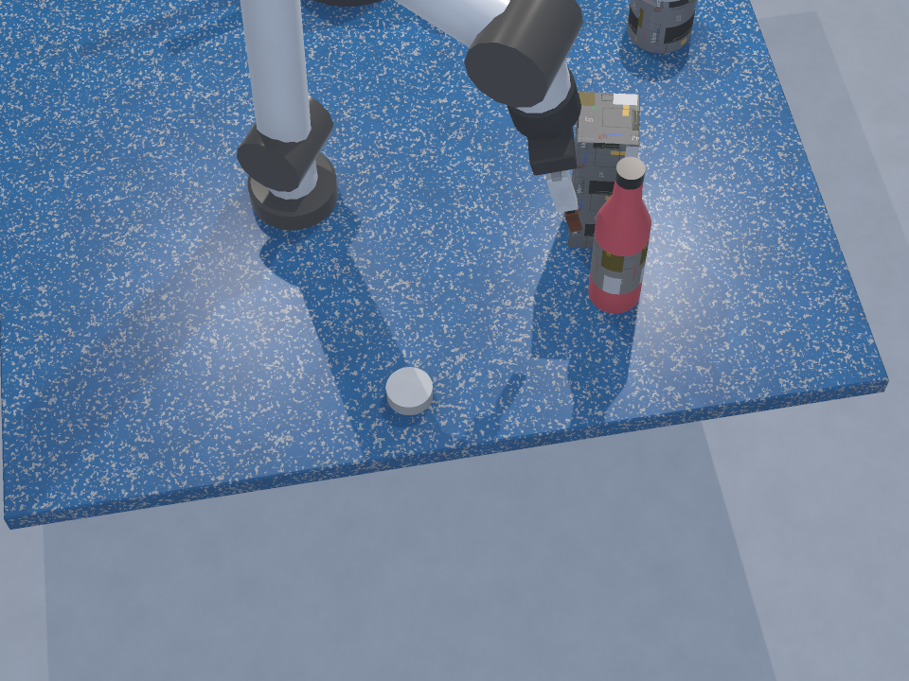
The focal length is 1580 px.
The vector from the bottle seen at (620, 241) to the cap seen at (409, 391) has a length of 0.28 m.
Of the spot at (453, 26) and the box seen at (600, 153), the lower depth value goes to the spot at (453, 26).
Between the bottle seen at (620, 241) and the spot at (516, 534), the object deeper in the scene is the spot at (516, 534).
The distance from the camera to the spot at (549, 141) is 1.51 m.
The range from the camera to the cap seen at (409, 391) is 1.74 m.
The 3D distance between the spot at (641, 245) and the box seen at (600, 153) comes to 0.11 m.
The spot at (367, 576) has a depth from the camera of 2.46 m.
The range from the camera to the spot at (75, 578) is 2.47 m.
